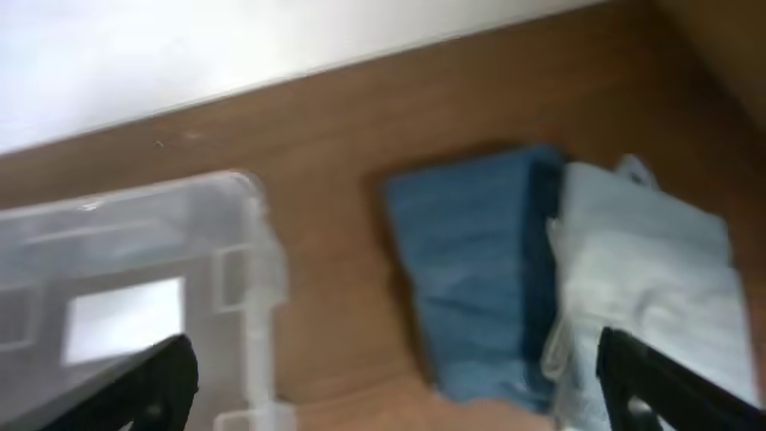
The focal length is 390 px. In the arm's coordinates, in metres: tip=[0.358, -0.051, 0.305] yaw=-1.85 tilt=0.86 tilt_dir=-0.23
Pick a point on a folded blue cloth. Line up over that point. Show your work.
Folded blue cloth: pixel (472, 275)
Spot straight below the gripper: (398, 381)
Error right in the image ≈ 0.070 m
Error up in the image ≈ 0.092 m
Image right, in the arm's axes = (cos(yaw), sin(yaw)) = (cos(-1.85), sin(-1.85)) = (-0.276, -0.961)
Image up, in the arm's axes = (-sin(yaw), cos(yaw)) = (0.961, -0.276)
Move = error right × image right + error up × image up = 0.070 × (-0.276, -0.961) + 0.092 × (0.961, -0.276) = (0.069, -0.093) m
Target = tip + move = (0.358, -0.051) + (0.069, -0.093) = (0.427, -0.144) m
Distance to move = √(0.069² + (-0.093)²) = 0.116 m
Lined up to begin with (within 0.02 m)? 0.116 ≥ 0.02, so no
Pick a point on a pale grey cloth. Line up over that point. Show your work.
Pale grey cloth: pixel (648, 287)
Spot straight below the gripper: (398, 381)
Error right in the image ≈ 0.212 m
Error up in the image ≈ 0.072 m
Image right, in the arm's axes = (cos(yaw), sin(yaw)) = (cos(-1.85), sin(-1.85)) = (-0.276, -0.961)
Image up, in the arm's axes = (-sin(yaw), cos(yaw)) = (0.961, -0.276)
Move = error right × image right + error up × image up = 0.212 × (-0.276, -0.961) + 0.072 × (0.961, -0.276) = (0.011, -0.224) m
Target = tip + move = (0.358, -0.051) + (0.011, -0.224) = (0.369, -0.275) m
Distance to move = √(0.011² + (-0.224)²) = 0.224 m
Lined up to begin with (within 0.02 m)? 0.224 ≥ 0.02, so no
